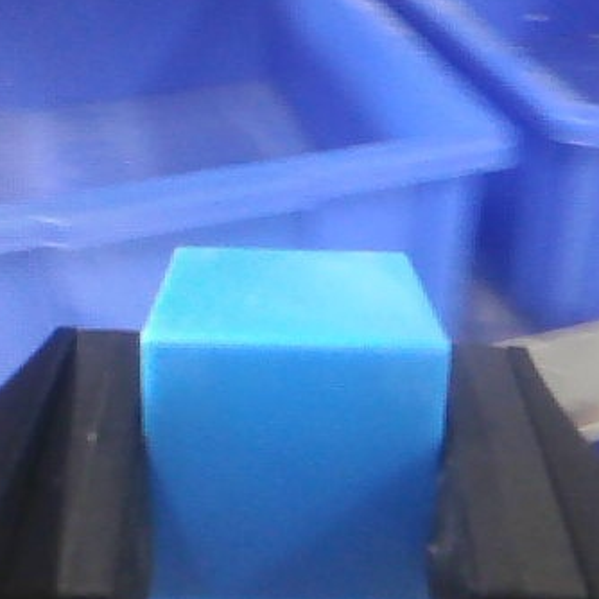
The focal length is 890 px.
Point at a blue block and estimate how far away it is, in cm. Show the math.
Location: (296, 366)
Edges: (144, 423), (441, 429)
Size in pixels = sqrt((441 - 144)^2 + (429 - 423)^2) = 297 px
Physical size: about 3.4 cm
Depth = focal length * physical size / size in pixels = 890 * 3.4 / 297 = 10.2 cm
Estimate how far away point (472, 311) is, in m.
0.671
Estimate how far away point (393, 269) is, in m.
0.124
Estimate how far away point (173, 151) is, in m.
0.758
